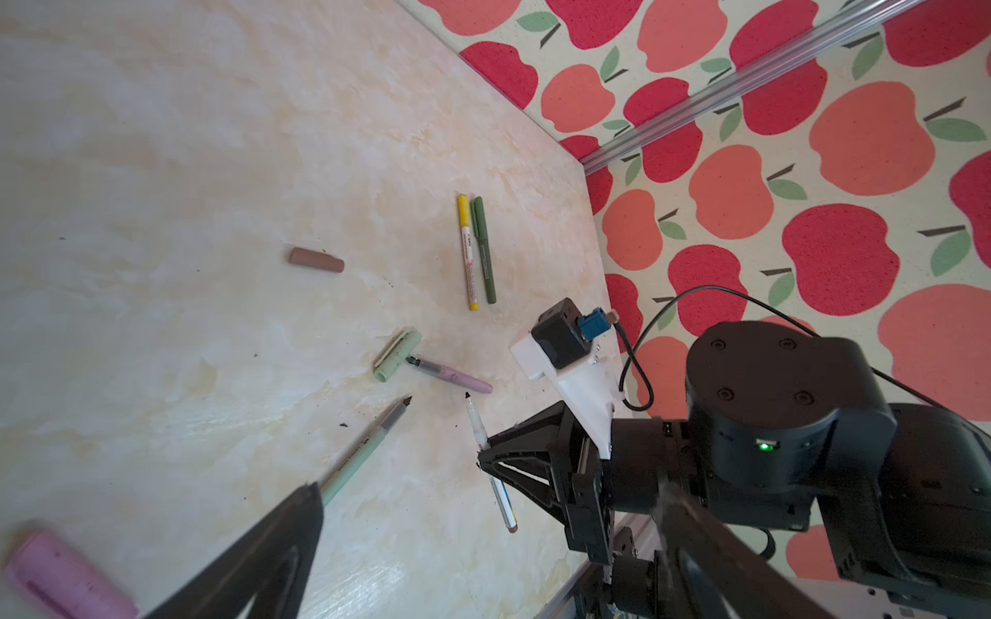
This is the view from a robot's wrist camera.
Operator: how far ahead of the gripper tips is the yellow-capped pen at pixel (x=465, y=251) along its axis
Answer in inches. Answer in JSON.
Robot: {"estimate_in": 13.8}
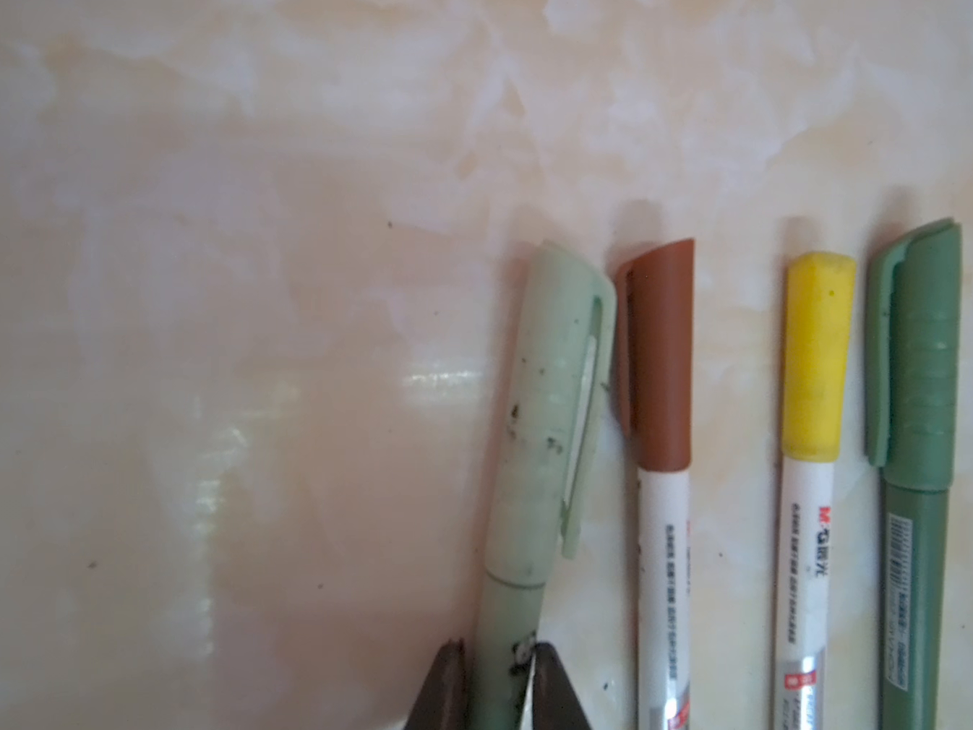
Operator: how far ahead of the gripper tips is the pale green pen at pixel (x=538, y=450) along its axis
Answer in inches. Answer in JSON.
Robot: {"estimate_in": 0.5}
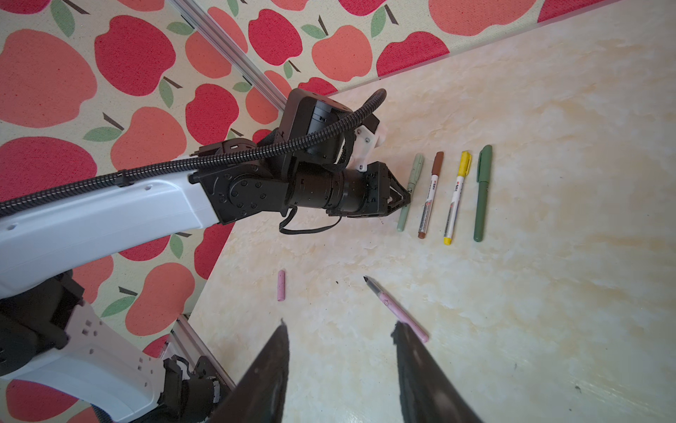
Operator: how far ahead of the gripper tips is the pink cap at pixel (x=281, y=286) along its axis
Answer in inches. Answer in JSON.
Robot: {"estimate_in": 11.8}
